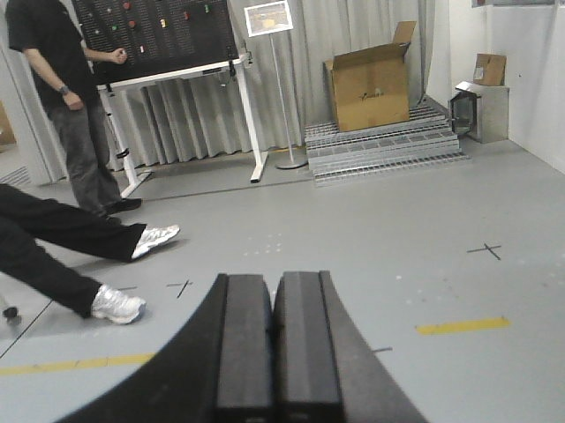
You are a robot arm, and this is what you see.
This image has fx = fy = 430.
- which farther pixel (471,286) vs pixel (82,25): pixel (82,25)
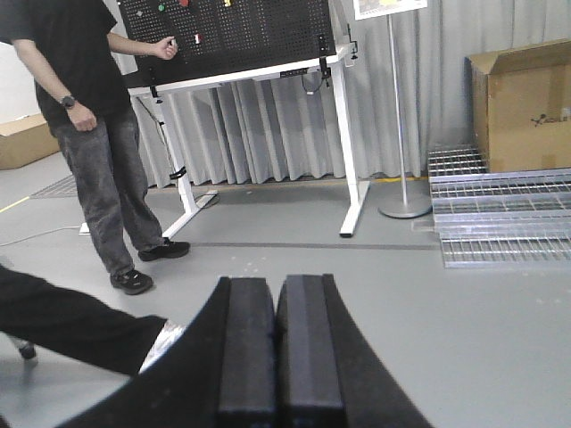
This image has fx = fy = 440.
- which farther pixel (64,60) vs pixel (324,310): pixel (64,60)
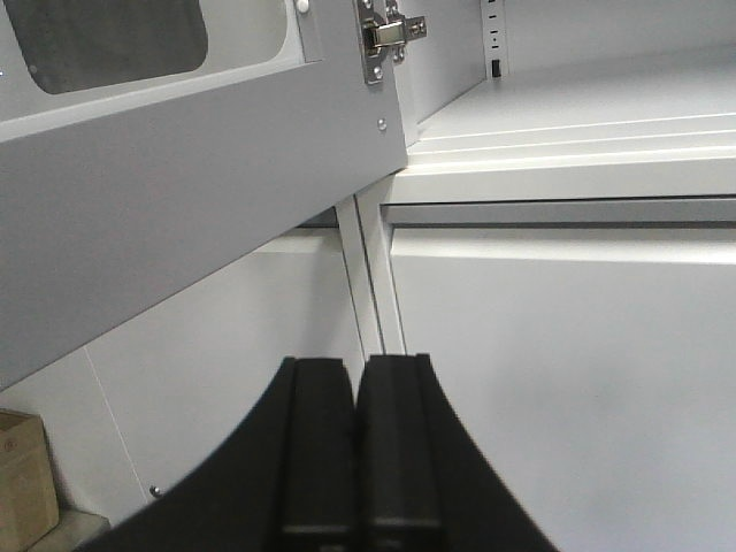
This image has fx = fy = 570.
- which farther pixel (346,323) vs pixel (421,442): pixel (346,323)
